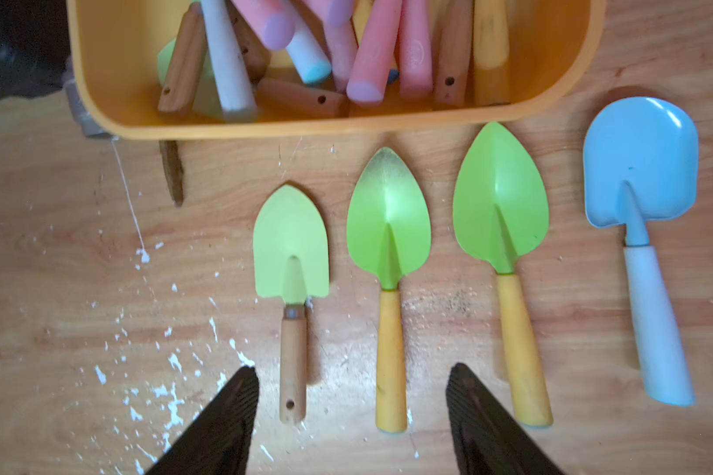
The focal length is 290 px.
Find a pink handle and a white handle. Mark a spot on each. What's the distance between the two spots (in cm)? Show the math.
Pink handle: pixel (369, 73), depth ≈ 19.3 cm
White handle: pixel (667, 381), depth ≈ 20.6 cm
Gap in the image plane ≈ 28.6 cm
Depth gap = 20.6 − 19.3 = 1.3 cm
Straight-line distance = √(gap in the image plane² + depth gap²) = √(28.6² + 1.3²) = 28.6 cm
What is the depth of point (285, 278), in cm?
27.4
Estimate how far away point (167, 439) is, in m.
0.312
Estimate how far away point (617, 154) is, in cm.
21.8
